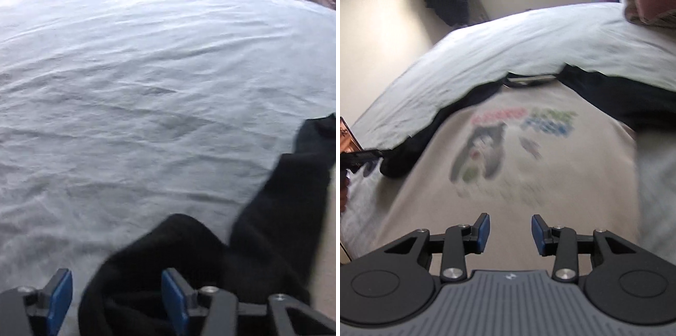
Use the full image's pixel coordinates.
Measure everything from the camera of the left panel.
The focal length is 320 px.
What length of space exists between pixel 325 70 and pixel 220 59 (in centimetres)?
22.1

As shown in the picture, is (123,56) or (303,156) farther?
(123,56)

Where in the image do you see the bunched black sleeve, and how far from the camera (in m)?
[191, 246], 0.178 m

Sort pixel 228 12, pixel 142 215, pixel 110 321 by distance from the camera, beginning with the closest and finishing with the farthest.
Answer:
pixel 110 321 → pixel 142 215 → pixel 228 12

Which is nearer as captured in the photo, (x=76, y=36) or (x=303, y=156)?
(x=303, y=156)

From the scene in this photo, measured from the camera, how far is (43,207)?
226 mm

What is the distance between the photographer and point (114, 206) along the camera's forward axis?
235 mm

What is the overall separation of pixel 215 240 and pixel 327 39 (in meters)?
0.767

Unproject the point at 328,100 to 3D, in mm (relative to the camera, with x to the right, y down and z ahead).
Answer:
(238, -102, 432)

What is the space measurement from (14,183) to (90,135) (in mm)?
87

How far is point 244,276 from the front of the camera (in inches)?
6.42

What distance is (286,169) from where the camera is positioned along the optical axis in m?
0.242

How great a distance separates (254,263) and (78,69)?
0.336 m

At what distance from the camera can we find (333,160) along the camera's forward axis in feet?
1.026

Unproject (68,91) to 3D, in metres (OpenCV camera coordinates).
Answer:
(-0.113, -0.090, 0.356)

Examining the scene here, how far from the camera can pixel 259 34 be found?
2.048 feet

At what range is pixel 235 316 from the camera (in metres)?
0.084

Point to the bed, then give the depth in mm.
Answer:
[98,76], 392 mm

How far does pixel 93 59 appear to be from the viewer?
43.0cm
